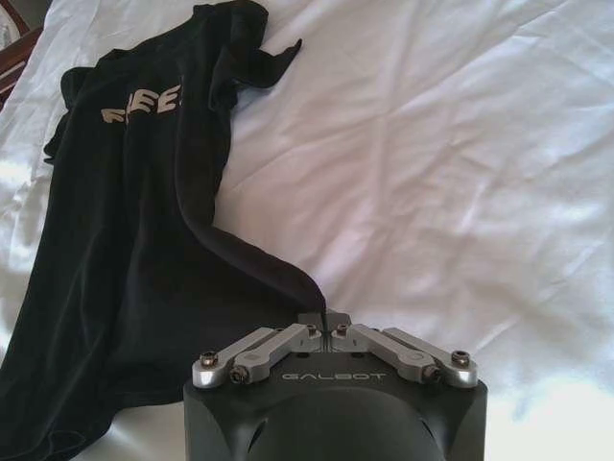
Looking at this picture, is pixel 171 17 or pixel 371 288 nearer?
pixel 371 288

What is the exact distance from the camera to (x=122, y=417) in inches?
11.25

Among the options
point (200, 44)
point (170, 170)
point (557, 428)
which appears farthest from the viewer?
point (200, 44)

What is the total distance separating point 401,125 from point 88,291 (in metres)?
0.330

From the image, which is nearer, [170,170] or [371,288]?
[371,288]

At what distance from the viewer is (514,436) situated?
0.204 metres

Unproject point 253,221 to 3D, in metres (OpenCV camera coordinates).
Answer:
(-0.045, -0.011, 0.352)

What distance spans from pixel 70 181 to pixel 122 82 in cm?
23.2

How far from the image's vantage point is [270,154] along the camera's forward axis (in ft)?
1.277

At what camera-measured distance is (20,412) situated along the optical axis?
0.319 meters

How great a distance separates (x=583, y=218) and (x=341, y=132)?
8.31 inches

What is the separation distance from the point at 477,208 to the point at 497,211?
0.014 metres

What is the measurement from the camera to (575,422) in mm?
199

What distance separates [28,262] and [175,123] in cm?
25.3

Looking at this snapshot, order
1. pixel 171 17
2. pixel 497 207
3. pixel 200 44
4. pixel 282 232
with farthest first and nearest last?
pixel 171 17, pixel 200 44, pixel 282 232, pixel 497 207

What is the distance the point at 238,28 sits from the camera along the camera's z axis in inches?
20.98

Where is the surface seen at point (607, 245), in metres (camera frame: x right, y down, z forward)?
(0.189, 0.008, 0.230)

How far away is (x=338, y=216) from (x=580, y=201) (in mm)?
172

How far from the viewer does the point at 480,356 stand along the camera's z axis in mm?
225

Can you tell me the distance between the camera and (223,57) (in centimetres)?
46.4

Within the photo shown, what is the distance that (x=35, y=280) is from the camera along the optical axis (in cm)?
39.8

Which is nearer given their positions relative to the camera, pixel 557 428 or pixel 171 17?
pixel 557 428

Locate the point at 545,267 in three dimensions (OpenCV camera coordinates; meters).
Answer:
(0.157, 0.022, 0.240)
